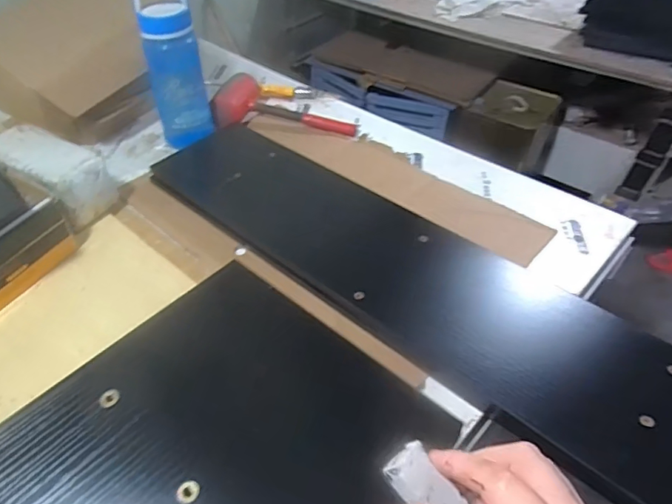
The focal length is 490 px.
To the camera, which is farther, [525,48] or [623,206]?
[623,206]

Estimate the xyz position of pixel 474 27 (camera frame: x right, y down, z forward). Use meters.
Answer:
(0.391, -0.653, 1.507)

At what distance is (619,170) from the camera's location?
180.7 centimetres

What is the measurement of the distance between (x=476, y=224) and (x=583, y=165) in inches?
48.99

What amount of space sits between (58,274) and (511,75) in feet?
5.24

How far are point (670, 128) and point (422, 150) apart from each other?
0.82 metres

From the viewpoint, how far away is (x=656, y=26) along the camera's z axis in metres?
1.25

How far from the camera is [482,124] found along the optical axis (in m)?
1.63

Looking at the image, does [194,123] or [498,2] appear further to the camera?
[498,2]

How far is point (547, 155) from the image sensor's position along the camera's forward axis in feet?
6.42

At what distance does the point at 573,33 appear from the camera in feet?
4.45

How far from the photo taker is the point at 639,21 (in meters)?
1.27

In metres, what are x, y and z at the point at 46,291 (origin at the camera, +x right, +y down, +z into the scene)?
(-0.430, 0.058, 0.678)

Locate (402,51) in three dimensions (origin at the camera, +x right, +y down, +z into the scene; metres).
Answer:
(0.231, -0.735, 1.862)

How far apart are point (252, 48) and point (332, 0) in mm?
387

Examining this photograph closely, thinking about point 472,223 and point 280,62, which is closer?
point 472,223

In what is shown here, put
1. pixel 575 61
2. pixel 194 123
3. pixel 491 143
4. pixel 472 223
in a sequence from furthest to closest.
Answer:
1. pixel 491 143
2. pixel 575 61
3. pixel 194 123
4. pixel 472 223

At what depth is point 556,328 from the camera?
68.3 cm

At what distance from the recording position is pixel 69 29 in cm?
96.7

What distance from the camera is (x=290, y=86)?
3.746ft

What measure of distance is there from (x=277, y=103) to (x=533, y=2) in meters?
0.91

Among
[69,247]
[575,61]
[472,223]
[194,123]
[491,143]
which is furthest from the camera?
[491,143]

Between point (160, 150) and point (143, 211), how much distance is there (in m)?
0.20
